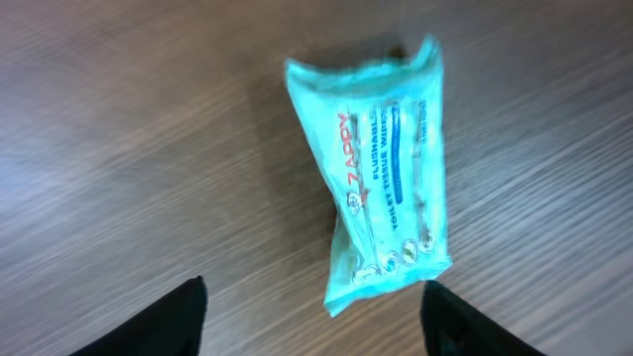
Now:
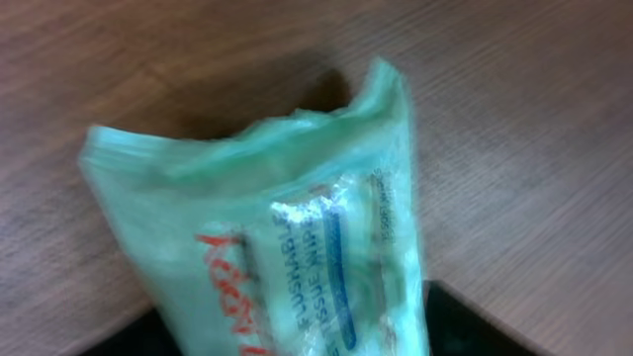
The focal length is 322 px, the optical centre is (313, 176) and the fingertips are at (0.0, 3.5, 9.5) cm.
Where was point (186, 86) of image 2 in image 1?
[320, 51]
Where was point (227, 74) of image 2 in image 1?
[341, 44]
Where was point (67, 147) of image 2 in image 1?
[267, 69]
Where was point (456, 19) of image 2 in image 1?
[480, 14]
